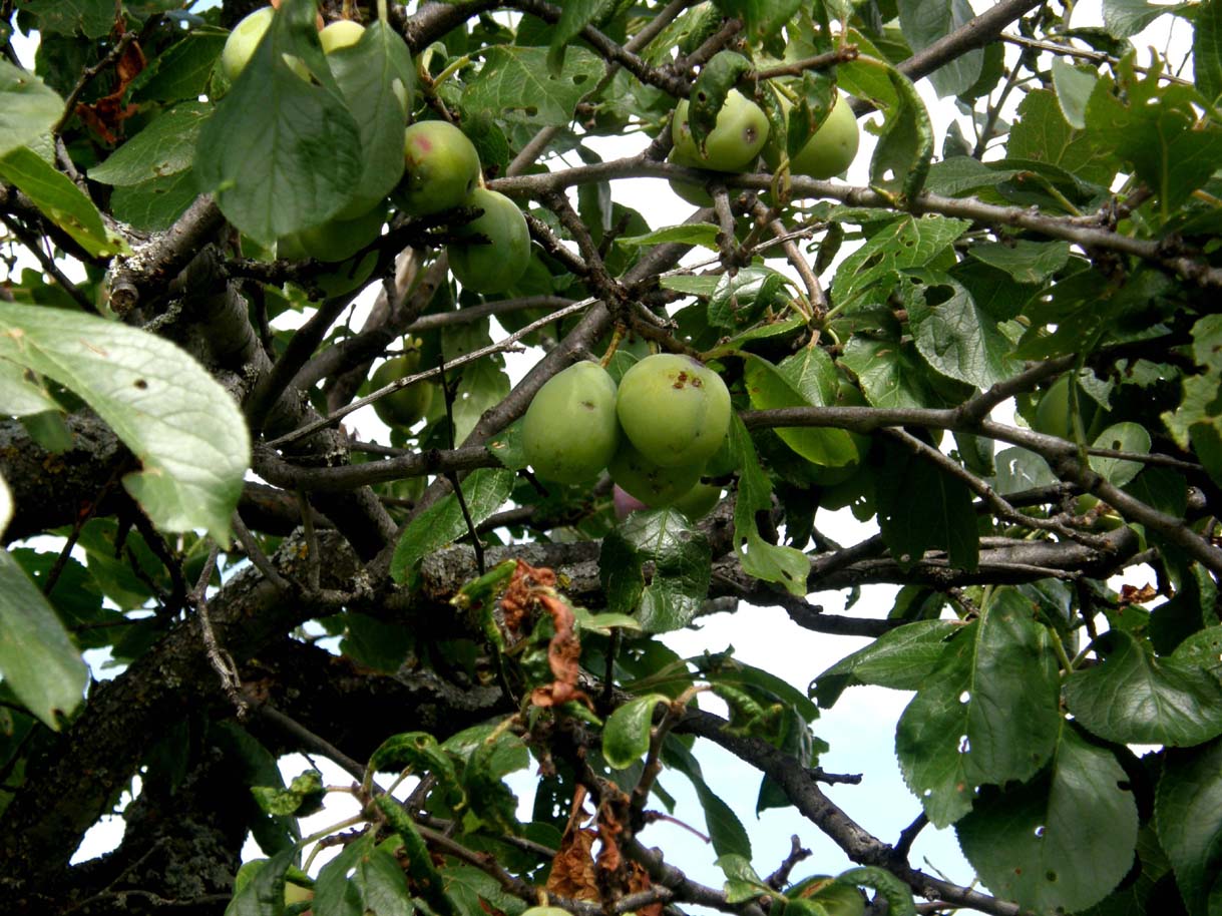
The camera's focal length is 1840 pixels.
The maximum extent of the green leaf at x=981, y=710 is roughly eight centimetres.
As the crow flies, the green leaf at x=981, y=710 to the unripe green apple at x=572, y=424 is seventeen centimetres.
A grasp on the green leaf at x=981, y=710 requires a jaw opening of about five centimetres.
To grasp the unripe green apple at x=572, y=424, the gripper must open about four centimetres.
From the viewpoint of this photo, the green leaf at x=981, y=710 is sixty-two centimetres away.
